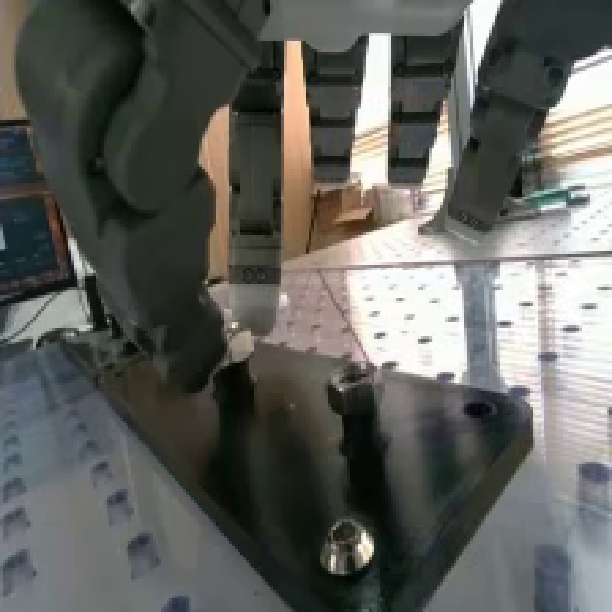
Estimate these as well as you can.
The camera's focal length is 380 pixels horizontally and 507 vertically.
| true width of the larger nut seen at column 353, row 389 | 12 mm |
